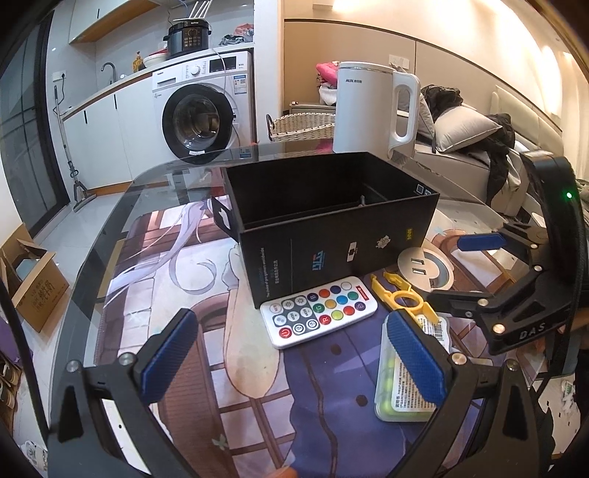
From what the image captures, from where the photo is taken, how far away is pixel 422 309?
0.137 metres

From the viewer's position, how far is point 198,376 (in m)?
0.124

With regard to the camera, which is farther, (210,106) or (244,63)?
(210,106)

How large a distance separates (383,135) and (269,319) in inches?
17.58

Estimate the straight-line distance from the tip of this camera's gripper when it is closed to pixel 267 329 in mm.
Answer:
37

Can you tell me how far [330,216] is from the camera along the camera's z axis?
0.461 feet

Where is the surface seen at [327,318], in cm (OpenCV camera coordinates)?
(2.5, 5.4, 15.6)

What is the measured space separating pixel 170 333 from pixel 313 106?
1.453 meters

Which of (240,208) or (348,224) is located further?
(240,208)

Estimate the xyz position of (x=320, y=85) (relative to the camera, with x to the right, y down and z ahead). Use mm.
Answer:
(196, -1156, 1339)

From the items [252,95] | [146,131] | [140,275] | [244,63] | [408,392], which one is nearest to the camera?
[408,392]

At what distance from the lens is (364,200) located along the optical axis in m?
0.278

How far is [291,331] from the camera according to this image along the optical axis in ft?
0.488

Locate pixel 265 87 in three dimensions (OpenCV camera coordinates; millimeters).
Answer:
(-148, -845, 999)

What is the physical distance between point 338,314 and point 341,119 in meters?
0.438

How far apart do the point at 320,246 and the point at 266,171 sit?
0.116 m

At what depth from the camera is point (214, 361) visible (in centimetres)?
13.4

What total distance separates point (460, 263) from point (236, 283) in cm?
23.9

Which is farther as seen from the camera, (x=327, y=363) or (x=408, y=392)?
(x=327, y=363)

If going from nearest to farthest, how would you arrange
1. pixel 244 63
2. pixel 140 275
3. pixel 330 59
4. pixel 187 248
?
1. pixel 140 275
2. pixel 187 248
3. pixel 244 63
4. pixel 330 59

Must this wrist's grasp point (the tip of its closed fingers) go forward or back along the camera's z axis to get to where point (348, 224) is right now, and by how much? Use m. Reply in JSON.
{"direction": "forward", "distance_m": 0.020}

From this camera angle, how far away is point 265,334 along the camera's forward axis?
153 millimetres

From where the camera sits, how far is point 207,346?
143 millimetres

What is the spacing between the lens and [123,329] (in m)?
0.144

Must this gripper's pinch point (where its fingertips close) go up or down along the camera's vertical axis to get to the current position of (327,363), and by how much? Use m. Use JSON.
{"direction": "down", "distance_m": 0.045}

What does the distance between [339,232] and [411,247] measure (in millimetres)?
97

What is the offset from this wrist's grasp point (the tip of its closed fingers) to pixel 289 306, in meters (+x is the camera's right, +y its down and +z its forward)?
(-0.003, 0.012, 0.034)
